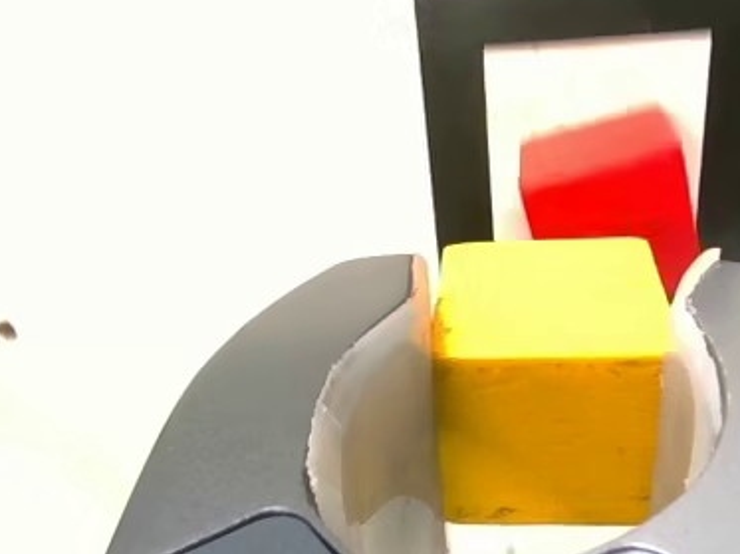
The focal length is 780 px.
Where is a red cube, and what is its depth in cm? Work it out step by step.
Pixel: (602, 177)
Edges: (533, 230), (688, 196)
Span in pixels = √((688 - 533)² + (230 - 196)²) = 159 px
Physical span ≈ 3.9 cm
Depth = focal length · physical span / span in pixels = 780 · 3.9 / 159 = 19.1 cm
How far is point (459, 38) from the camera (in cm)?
21.4
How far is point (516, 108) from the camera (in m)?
0.223
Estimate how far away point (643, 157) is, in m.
0.190
